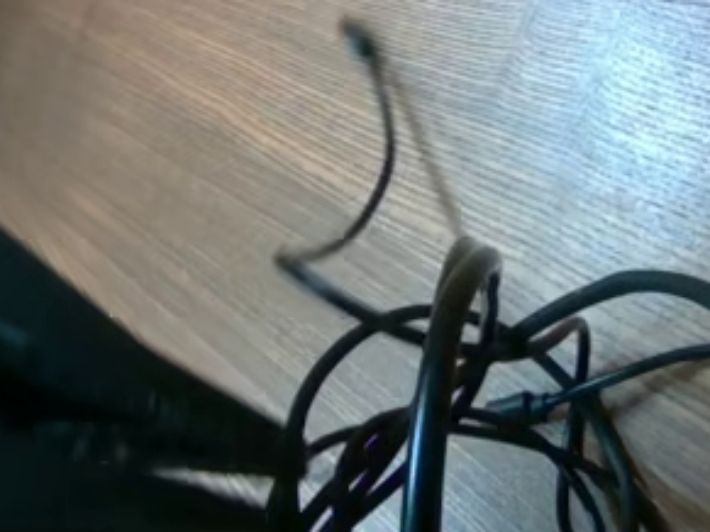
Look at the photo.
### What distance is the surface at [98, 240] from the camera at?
46.9 cm

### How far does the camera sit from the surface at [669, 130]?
21.3 cm

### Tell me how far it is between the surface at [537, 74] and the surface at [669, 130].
5.3 cm

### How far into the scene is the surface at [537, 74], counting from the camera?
25.1 cm

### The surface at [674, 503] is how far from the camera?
19.4 cm

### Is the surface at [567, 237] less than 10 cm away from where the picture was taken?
no

